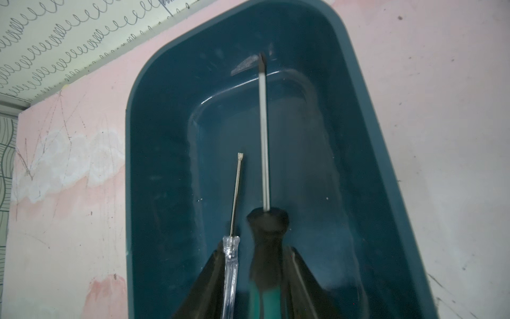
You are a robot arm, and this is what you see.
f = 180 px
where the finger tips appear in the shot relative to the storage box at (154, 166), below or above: below
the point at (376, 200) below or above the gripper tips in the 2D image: above
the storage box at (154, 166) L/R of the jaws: left
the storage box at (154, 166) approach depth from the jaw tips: 7 cm
